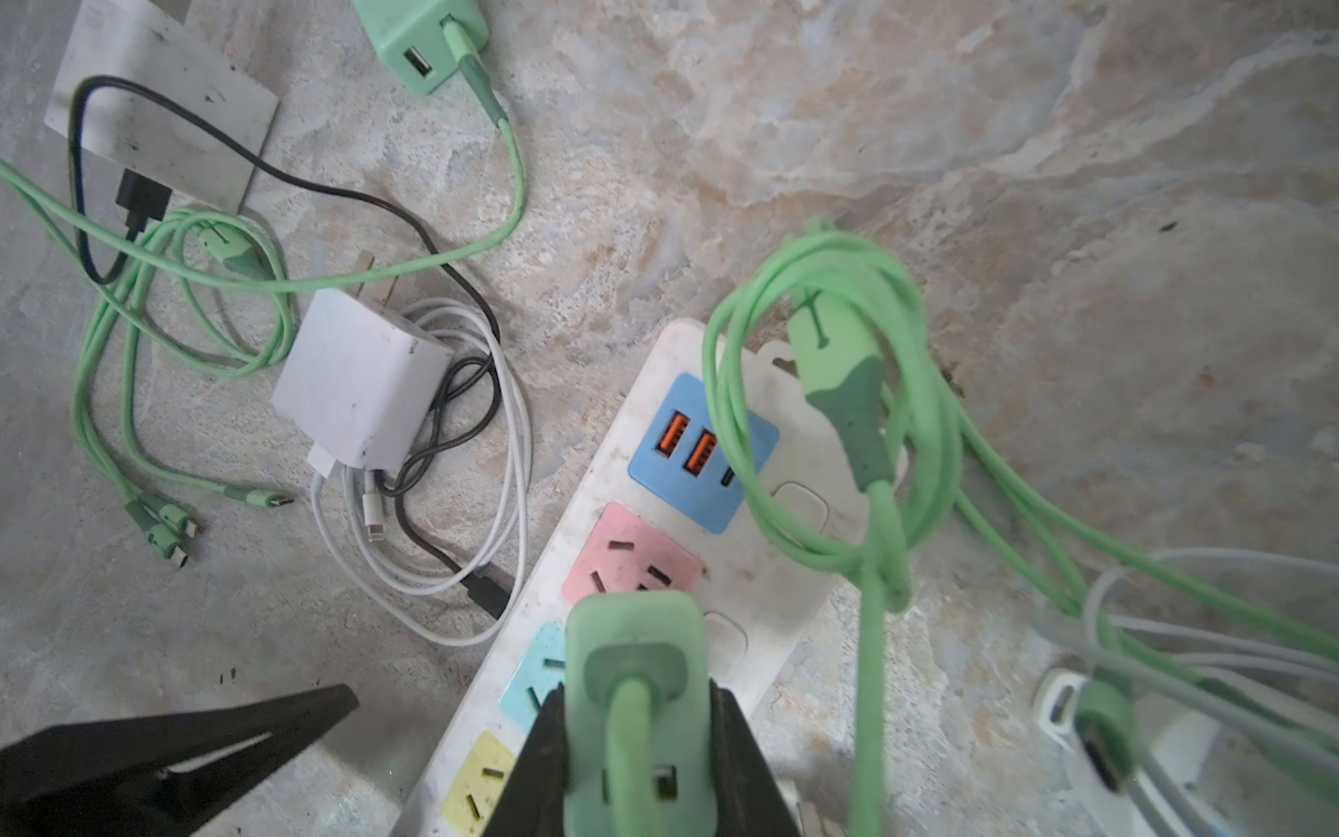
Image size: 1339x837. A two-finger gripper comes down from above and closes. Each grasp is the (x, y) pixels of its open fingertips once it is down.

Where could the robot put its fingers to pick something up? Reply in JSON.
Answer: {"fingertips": [[259, 527], [265, 466]]}

